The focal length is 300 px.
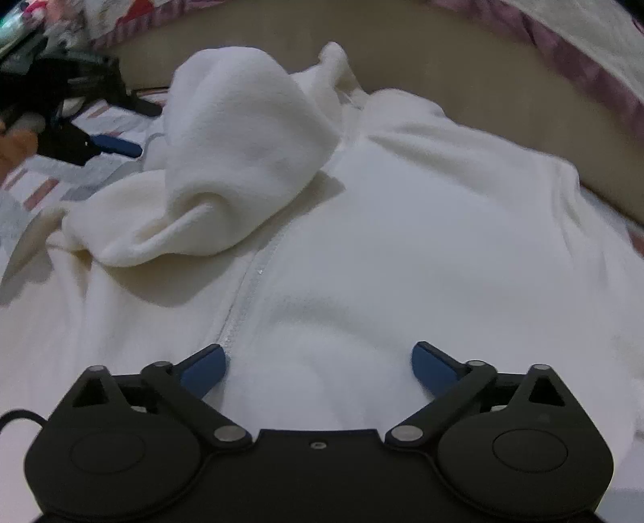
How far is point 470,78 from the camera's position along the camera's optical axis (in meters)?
0.27

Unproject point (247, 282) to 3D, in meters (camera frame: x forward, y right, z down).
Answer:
(0.156, -0.036, 0.002)

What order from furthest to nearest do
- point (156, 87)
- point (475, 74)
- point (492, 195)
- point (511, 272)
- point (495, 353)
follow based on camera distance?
point (156, 87) > point (475, 74) > point (492, 195) > point (511, 272) > point (495, 353)

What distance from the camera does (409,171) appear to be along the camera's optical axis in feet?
0.70

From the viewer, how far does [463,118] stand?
321 millimetres

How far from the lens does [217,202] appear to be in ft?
0.47

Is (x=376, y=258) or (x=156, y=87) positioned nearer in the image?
(x=376, y=258)

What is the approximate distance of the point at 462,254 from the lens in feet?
0.53

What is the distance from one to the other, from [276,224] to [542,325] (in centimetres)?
16.8

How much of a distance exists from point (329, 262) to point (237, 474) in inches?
4.91

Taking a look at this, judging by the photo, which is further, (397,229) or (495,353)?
(397,229)

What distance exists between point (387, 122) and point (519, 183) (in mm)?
135

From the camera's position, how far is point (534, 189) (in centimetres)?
20.2

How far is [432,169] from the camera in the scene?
0.700 feet

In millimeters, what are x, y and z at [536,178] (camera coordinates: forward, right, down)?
(211, 205, -94)

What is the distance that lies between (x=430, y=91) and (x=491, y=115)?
0.09m

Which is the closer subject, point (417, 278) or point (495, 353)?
point (495, 353)

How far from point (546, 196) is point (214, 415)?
0.28 metres

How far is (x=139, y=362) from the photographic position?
0.400 ft

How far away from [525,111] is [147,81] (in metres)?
0.75

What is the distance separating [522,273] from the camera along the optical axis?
0.15 m

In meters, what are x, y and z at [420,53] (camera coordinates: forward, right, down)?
(0.282, 0.133, -0.287)

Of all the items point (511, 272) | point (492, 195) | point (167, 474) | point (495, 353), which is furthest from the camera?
point (492, 195)
